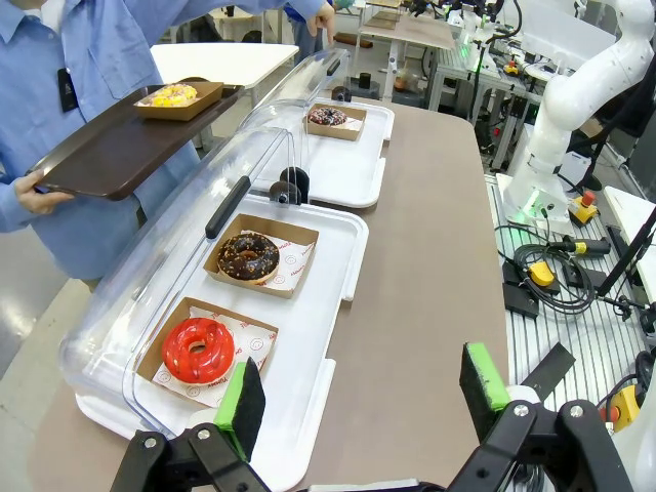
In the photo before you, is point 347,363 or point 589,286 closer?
point 347,363

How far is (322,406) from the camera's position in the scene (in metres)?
0.42

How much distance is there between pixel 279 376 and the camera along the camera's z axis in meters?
0.45

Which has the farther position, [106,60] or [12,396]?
[12,396]

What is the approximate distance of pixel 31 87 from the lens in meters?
0.39

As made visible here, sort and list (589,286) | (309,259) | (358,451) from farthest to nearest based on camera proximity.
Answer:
(589,286), (309,259), (358,451)

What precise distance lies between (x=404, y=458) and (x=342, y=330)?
20.2 centimetres

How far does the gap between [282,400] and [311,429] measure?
0.05 metres

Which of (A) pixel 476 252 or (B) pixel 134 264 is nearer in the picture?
(B) pixel 134 264

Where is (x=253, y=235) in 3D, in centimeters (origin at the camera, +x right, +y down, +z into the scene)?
(-10.7, -3.1, 59.6)

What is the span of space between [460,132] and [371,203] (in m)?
0.66

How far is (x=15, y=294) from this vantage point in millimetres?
1358

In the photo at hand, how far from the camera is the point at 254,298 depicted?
52.7cm

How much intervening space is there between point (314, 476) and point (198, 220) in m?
0.41

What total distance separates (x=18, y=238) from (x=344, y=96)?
1.87 meters

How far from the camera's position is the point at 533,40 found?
1.78m

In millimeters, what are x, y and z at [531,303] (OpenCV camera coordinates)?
(524, 123, 813)

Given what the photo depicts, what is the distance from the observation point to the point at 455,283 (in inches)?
25.25

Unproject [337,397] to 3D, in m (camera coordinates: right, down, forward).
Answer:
(0.023, 0.182, 0.448)

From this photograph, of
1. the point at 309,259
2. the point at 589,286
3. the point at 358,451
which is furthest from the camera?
the point at 589,286

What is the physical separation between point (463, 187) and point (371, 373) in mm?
627

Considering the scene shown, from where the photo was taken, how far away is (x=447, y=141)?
1105mm

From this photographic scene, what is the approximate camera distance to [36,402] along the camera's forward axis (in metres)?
1.05
